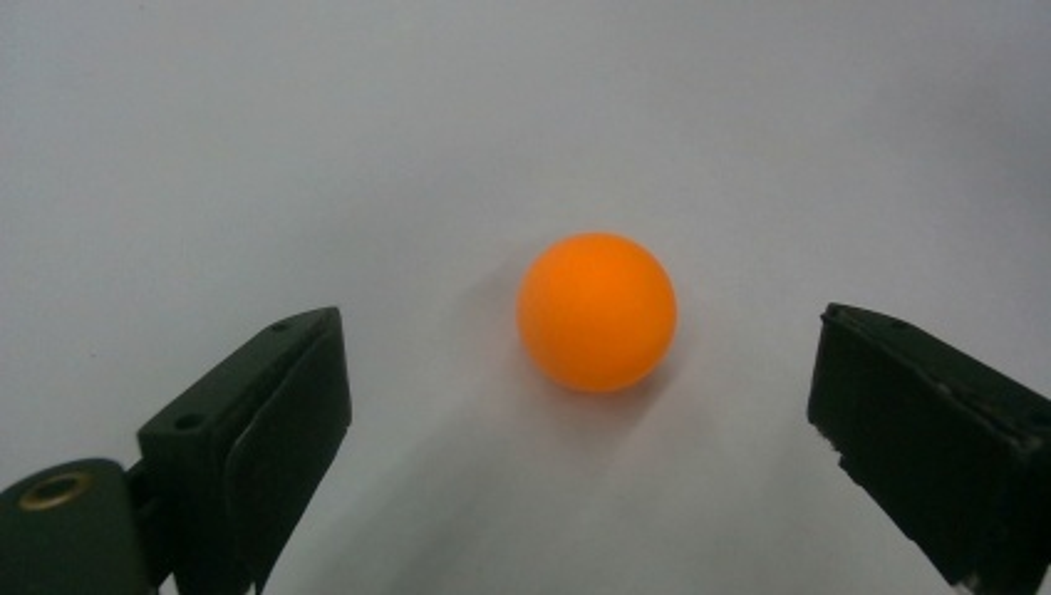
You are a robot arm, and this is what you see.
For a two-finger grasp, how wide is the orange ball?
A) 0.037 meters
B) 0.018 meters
A
